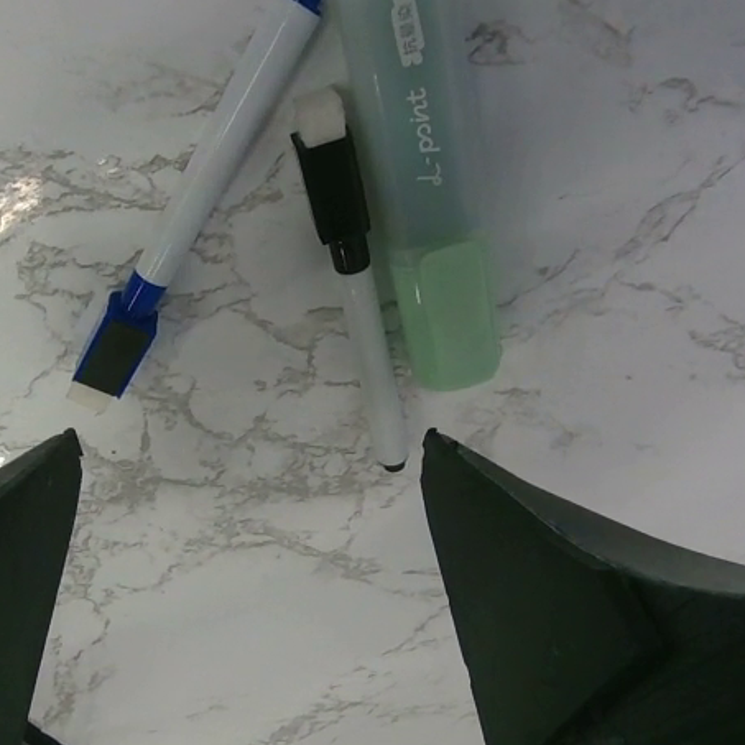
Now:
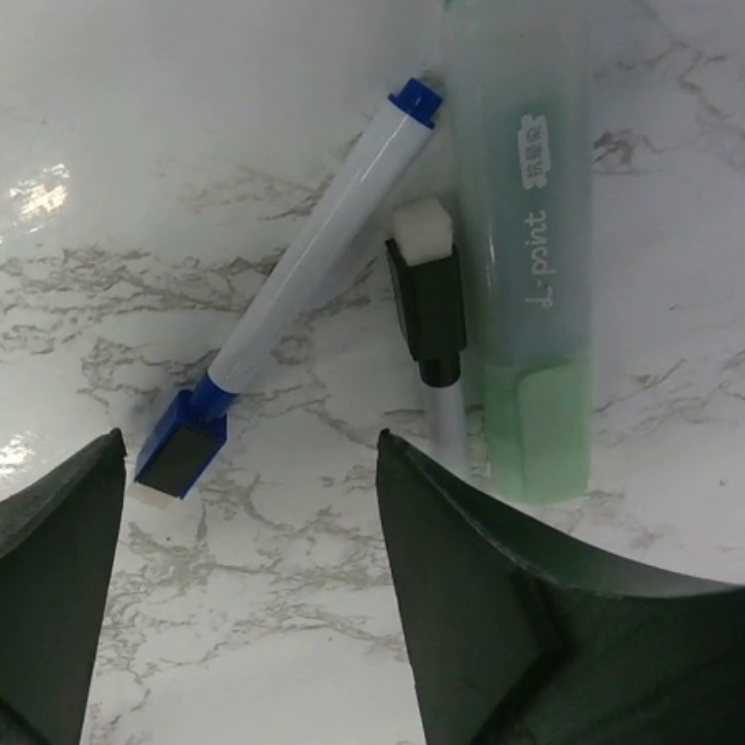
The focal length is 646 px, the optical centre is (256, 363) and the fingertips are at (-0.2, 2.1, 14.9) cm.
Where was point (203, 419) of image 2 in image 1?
[132, 314]
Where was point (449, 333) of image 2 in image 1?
[353, 215]
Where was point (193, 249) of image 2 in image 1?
[114, 147]
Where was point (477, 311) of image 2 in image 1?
[377, 197]
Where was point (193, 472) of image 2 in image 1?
[127, 370]
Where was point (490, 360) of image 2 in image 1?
[394, 246]
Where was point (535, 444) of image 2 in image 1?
[442, 330]
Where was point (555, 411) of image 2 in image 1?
[455, 292]
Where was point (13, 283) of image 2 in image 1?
out of view
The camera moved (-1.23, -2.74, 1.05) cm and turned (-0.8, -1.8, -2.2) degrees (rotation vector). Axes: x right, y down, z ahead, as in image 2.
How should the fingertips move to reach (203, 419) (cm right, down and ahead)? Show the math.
Same point in image 1: (132, 314)
Lens distortion: small
With the camera's turn undone = (132, 314) rotated by (0.8, 1.8, 2.2) degrees = (155, 301)
Disparity in y = 301 - 419 = -118 px
Pixels from centre = 301 - 363 = -62 px
Depth = (focal length · move down - pixels from centre · move ahead) / disparity = (646 · (-2.74) - (-62) · 1.05) / (-118) = (-1770.04 - (-65.1)) / (-118) = -1704.94 / (-118) = 14.4 cm
Right of the camera = (x - centre x) · depth / focal length = (203 - 256) · 14.4 / 646 = -1.2 cm
Down from the camera = (y - centre y) · depth / focal length = (419 - 363) · 14.4 / 646 = 1.2 cm
From the fingertips = (right, down, depth) - fingertips = (-1.2, 1.2, 14.4) - (-0.2, 2.1, 14.9) = (-1.0, -0.9, -0.5) cm
Between the fingers? yes
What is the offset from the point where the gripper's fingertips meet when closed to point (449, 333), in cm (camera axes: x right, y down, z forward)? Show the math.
Same point in image 1: (353, 215)
Lens distortion: small
With the camera's turn undone = (353, 215) rotated by (0.8, 1.8, 2.2) degrees = (380, 209)
Disparity in y = 209 - 333 = -124 px
Pixels from centre = 209 - 363 = -154 px
Depth = (focal length · move down - pixels from centre · move ahead) / disparity = (646 · (-2.74) - (-154) · 1.05) / (-124) = (-1770.04 - (-161.7)) / (-124) = -1608.34 / (-124) = 13.0 cm
Right of the camera = (x - centre x) · depth / focal length = (449 - 256) · 13.0 / 646 = 3.9 cm
Down from the camera = (y - centre y) · depth / focal length = (333 - 363) · 13.0 / 646 = -0.6 cm
From the fingertips = (right, down, depth) - fingertips = (3.9, -0.6, 13.0) - (-0.2, 2.1, 14.9) = (4.1, -2.7, -1.9) cm
Between the fingers? no
